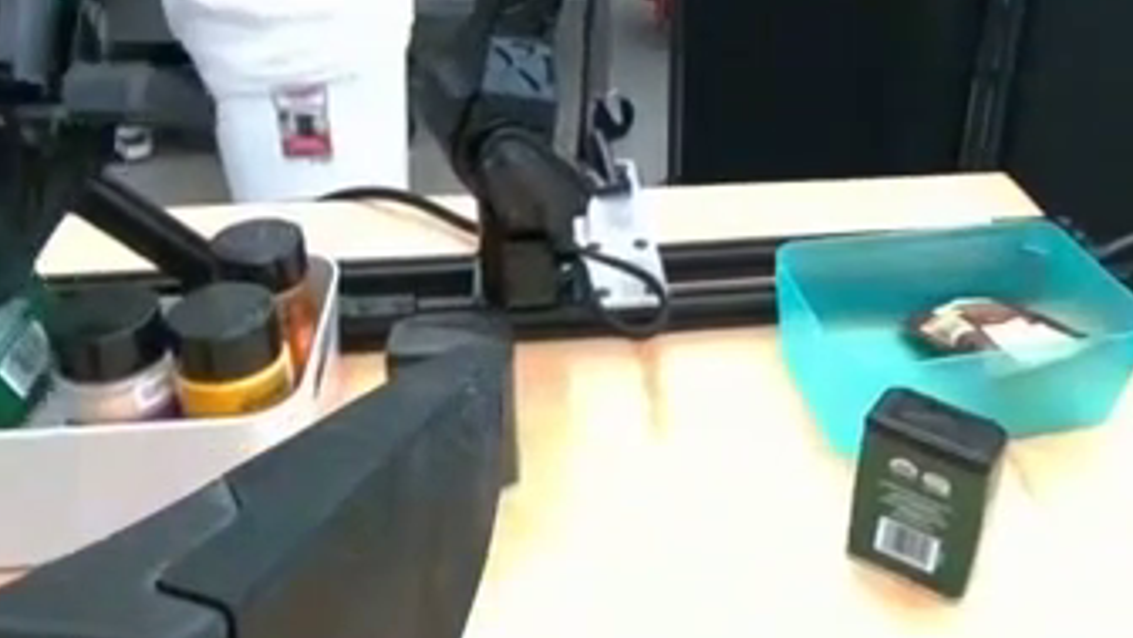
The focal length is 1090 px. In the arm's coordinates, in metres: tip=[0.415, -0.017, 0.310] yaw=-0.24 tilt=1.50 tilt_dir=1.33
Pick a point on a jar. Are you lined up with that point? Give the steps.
Jar: at (224, 319)
Where the gripper would land if lowered straight down: below the image
Gap right in the image ≈ -0.220 m
Gap up in the image ≈ 0.297 m
Image right, in the arm's axes = (cos(yaw), sin(yaw)) = (cos(-0.24), sin(-0.24)) = (0.971, -0.238)
Image up, in the arm's axes = (-sin(yaw), cos(yaw)) = (0.238, 0.971)
Move = gap right * image right + gap up * image up = -0.220 * (0.971, -0.238) + 0.297 * (0.238, 0.971) = (-0.143, 0.341) m
Target = tip + move = (0.415, -0.017) + (-0.143, 0.341) = (0.272, 0.324) m
Distance to move = sqrt((-0.143)^2 + 0.341^2) = 0.370 m
Lined up (within 0.02 m)? 0.370 >= 0.02, so no
